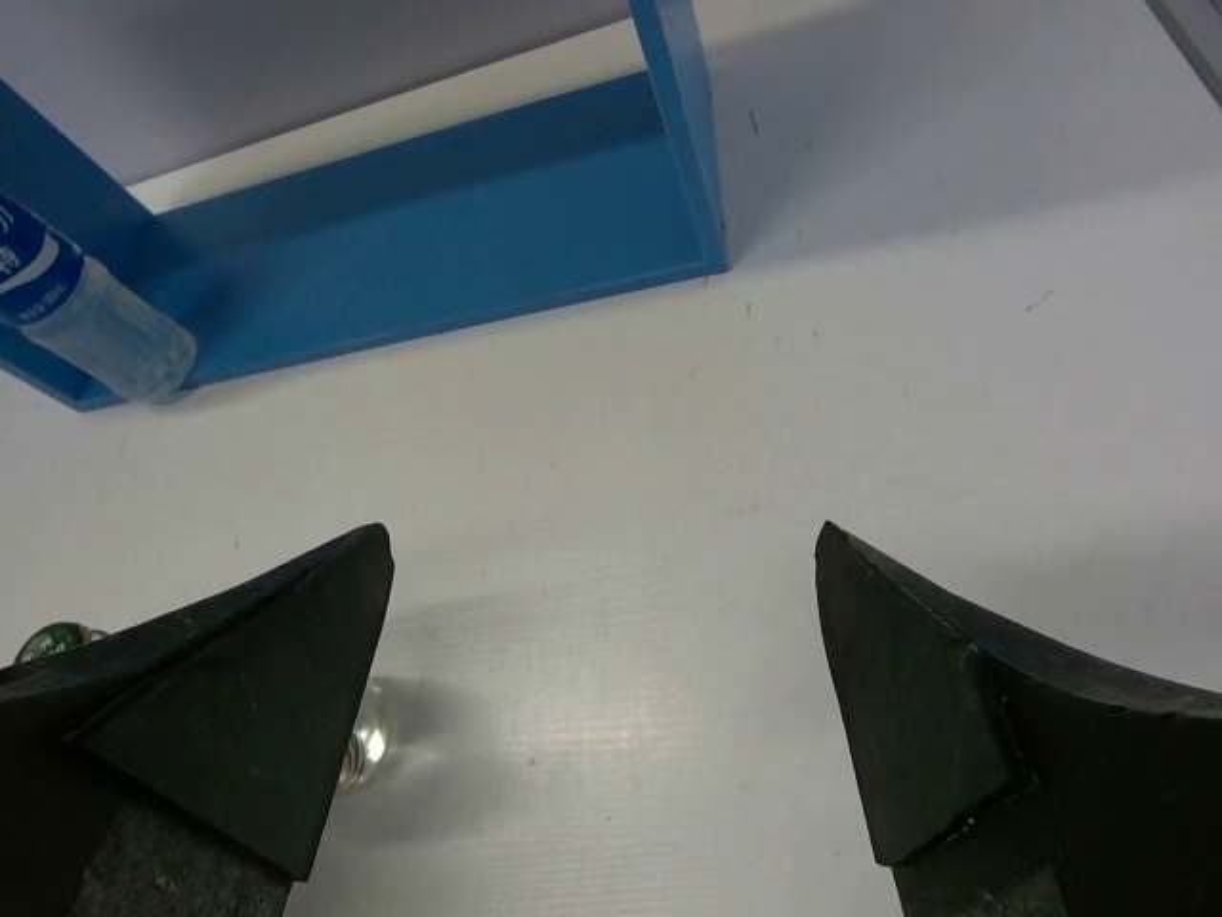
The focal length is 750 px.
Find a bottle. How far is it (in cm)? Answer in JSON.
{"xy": [62, 297], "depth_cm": 45.4}
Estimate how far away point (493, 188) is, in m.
0.531
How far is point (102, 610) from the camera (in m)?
0.473
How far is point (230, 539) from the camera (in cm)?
46.7
